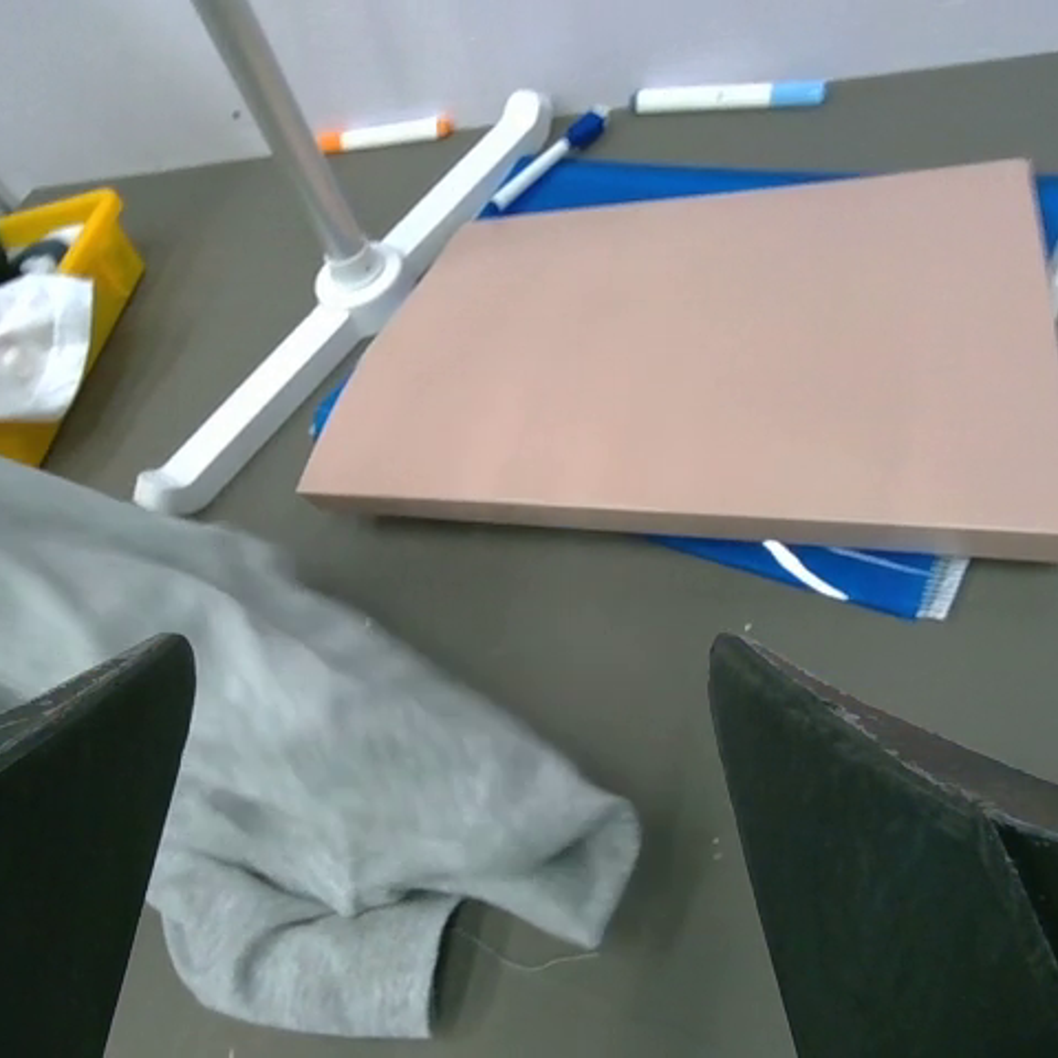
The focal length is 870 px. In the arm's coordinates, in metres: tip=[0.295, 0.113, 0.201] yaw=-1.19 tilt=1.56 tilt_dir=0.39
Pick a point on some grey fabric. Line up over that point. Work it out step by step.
Grey fabric: at (355, 794)
Going straight down, the gripper lands at: (643, 933)
Gap right in the image: about -0.078 m
Gap up in the image: about 0.033 m
Image right, in the arm's axes = (cos(yaw), sin(yaw)) = (cos(-1.19), sin(-1.19)) = (0.372, -0.928)
Image up, in the arm's axes = (-sin(yaw), cos(yaw)) = (0.928, 0.372)
Move = gap right * image right + gap up * image up = -0.078 * (0.372, -0.928) + 0.033 * (0.928, 0.372) = (0.002, 0.085) m
New position = tip + move = (0.295, 0.113) + (0.002, 0.085) = (0.297, 0.198) m
Length of the move = sqrt(0.002^2 + 0.085^2) = 0.085 m
Lined up before moving (within 0.02 m)? 0.085 >= 0.02, so no
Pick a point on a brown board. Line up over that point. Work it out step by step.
Brown board: at (821, 362)
Going straight down, the gripper lands at: (643, 933)
Gap right in the image: about 0.109 m
Gap up in the image: about 0.207 m
Image right, in the arm's axes = (cos(yaw), sin(yaw)) = (cos(-1.19), sin(-1.19)) = (0.372, -0.928)
Image up, in the arm's axes = (-sin(yaw), cos(yaw)) = (0.928, 0.372)
Move = gap right * image right + gap up * image up = 0.109 * (0.372, -0.928) + 0.207 * (0.928, 0.372) = (0.233, -0.024) m
New position = tip + move = (0.295, 0.113) + (0.233, -0.024) = (0.528, 0.089) m
Length of the move = sqrt(0.233^2 + (-0.024)^2) = 0.234 m
Lined up before moving (within 0.02 m)? 0.234 >= 0.02, so no
